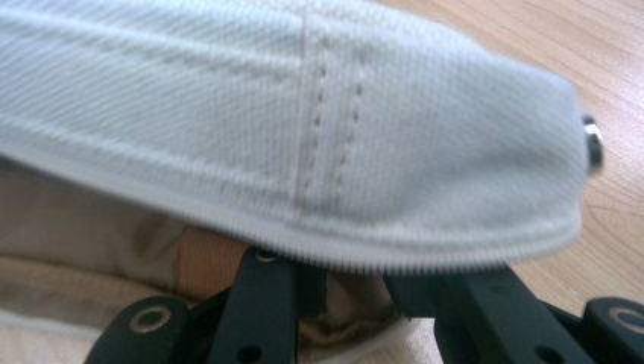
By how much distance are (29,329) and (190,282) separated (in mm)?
43

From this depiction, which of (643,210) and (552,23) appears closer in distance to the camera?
(643,210)

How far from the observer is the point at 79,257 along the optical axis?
9.3 centimetres

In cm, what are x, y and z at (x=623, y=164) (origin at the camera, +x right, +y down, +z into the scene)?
(12.1, -0.7, 13.2)

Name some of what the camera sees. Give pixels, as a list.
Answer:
- pouch (319, 120)

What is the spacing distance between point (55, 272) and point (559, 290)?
0.16m

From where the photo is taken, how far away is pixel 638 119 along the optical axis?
141 millimetres

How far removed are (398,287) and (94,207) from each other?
9.1 cm

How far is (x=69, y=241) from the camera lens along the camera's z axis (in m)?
0.10

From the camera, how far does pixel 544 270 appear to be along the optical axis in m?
0.12

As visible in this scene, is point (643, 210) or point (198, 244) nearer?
point (198, 244)

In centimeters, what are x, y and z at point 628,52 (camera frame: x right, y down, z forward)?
(14.6, -6.2, 15.7)

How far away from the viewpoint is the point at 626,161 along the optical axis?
132mm

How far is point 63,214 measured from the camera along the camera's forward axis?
100 millimetres

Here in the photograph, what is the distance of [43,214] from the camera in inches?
4.12

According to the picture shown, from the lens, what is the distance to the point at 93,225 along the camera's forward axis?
9.7 centimetres

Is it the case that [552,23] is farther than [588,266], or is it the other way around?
[552,23]

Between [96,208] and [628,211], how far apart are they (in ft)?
0.61
